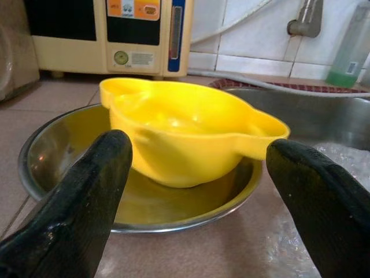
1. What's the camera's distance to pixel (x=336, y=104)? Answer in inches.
about 20.4 inches
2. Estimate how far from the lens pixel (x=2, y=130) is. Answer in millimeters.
about 222 millimeters
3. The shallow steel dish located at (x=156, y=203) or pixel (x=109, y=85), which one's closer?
the shallow steel dish located at (x=156, y=203)
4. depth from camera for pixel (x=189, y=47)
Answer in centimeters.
about 35.9 centimeters
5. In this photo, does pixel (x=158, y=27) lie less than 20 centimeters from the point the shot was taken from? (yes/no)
no
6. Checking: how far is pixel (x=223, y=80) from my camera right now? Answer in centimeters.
about 47.2 centimeters
